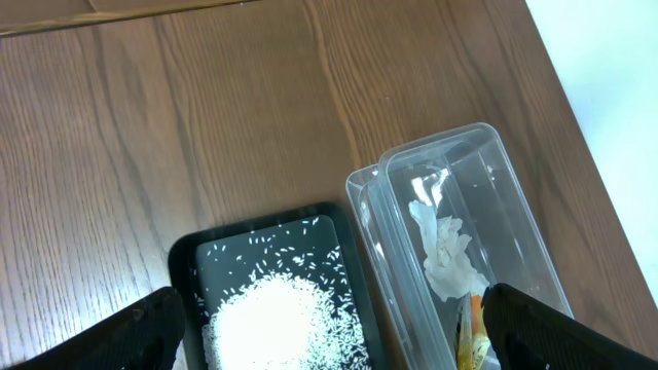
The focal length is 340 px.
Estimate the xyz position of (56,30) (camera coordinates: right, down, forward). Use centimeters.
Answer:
(-32.7, -18.5, 39.2)

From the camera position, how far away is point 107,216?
362 mm

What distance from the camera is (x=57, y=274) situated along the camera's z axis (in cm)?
34.3

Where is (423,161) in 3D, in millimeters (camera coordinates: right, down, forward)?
(113, -29, 410)

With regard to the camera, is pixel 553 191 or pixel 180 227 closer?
pixel 180 227

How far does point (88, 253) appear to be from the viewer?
35.2cm

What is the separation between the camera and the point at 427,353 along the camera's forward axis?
0.378m

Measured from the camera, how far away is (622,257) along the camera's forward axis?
0.468 meters

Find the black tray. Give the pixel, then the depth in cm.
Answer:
(186, 268), 36.0 cm

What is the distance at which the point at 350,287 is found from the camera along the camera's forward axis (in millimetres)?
388

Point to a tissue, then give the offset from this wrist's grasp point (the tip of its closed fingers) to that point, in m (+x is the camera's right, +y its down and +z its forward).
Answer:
(447, 258), offset (0.134, 0.050, 0.287)

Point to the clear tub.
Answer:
(514,175)

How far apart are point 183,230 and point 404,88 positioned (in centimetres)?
33.4

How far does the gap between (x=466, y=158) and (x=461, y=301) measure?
16.6 cm

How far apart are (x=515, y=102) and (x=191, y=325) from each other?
1.694ft

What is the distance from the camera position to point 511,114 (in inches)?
18.97

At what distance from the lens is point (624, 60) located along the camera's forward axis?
42.7 cm

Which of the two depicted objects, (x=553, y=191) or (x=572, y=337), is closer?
(x=572, y=337)

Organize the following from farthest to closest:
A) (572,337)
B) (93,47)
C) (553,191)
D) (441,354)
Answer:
(553,191)
(93,47)
(441,354)
(572,337)

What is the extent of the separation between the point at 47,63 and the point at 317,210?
356 millimetres
